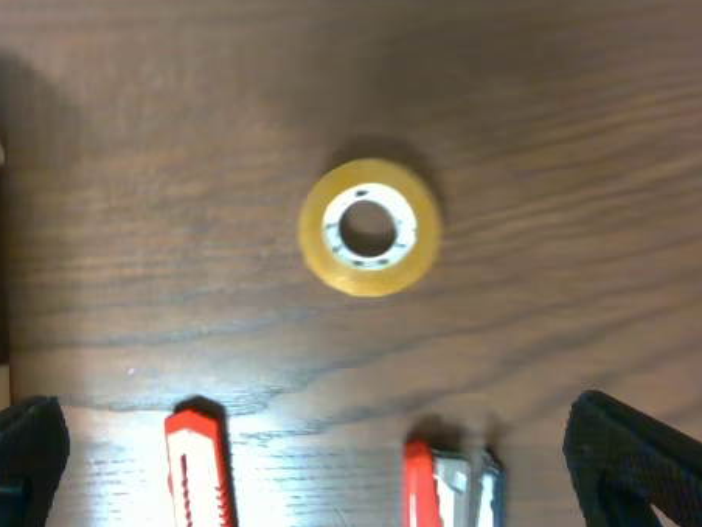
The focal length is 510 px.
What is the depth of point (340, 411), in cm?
22.2
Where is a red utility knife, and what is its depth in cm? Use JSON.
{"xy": [194, 436], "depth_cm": 22.0}
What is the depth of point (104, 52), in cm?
22.9
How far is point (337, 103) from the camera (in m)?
0.220
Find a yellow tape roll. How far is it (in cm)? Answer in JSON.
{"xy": [375, 181], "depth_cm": 20.1}
